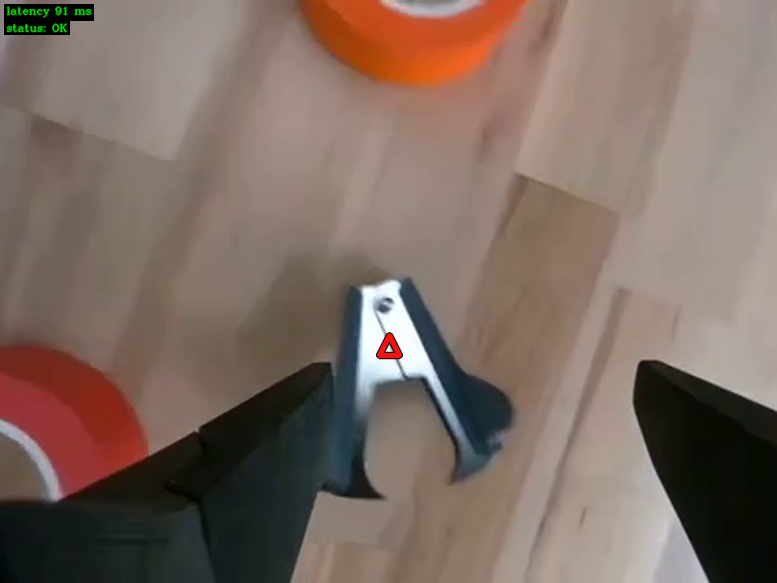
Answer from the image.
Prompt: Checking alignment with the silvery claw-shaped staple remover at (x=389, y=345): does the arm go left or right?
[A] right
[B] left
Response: B

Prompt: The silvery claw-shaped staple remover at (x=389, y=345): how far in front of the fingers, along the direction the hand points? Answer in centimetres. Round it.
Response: 3 centimetres

